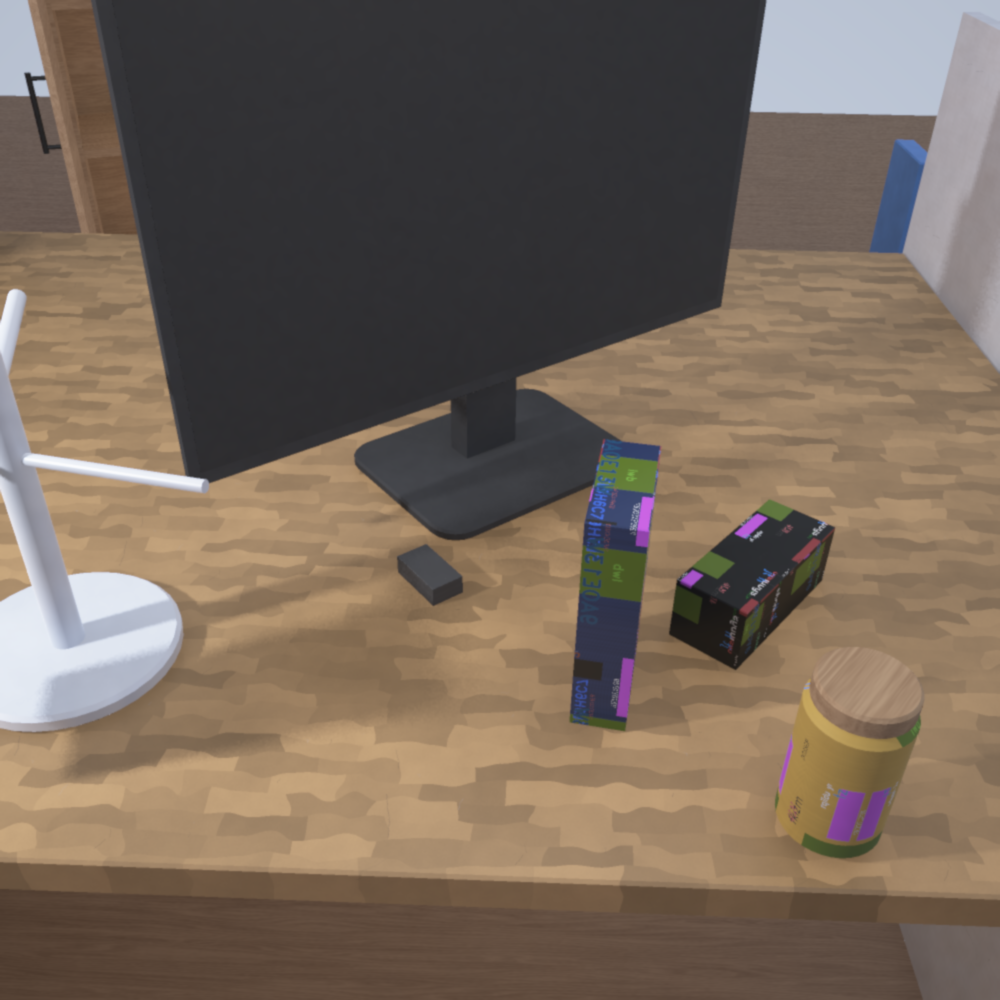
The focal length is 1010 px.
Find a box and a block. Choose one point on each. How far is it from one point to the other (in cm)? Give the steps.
Box: pixel (750, 583), depth ≈ 70.2 cm
Block: pixel (430, 574), depth ≈ 76.4 cm
Offset across the image ≈ 22.8 cm
Depth offset = 76.4 - 70.2 = 6.2 cm
Straight-line distance = sqrt(offset across the image^2 + depth offset^2) = sqrt(22.8^2 + 6.2^2) = 23.6 cm
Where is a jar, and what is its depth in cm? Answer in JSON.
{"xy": [848, 751], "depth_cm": 52.8}
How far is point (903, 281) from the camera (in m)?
1.290
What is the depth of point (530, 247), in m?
0.825
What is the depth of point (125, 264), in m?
1.303
